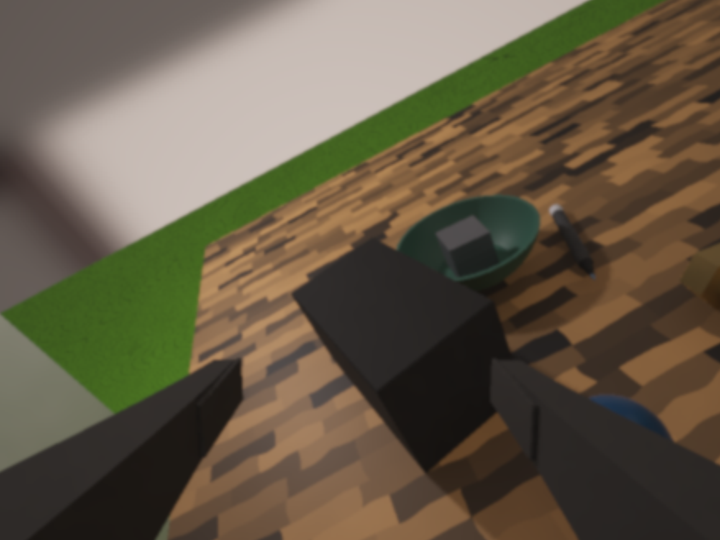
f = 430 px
**Does the pen at pixel (573,240) lie farther from the camera than the box at pixel (409,345)?**
yes

**How far does the bowl at pixel (497,217) lie from the point of view of this shot?**
approx. 36.4 centimeters

**How far away does the surface at (487,335) sit from the point where this was shot?**
approx. 21.7 centimeters

**i need the depth for the block at pixel (468,247)**
approx. 32.4 centimeters

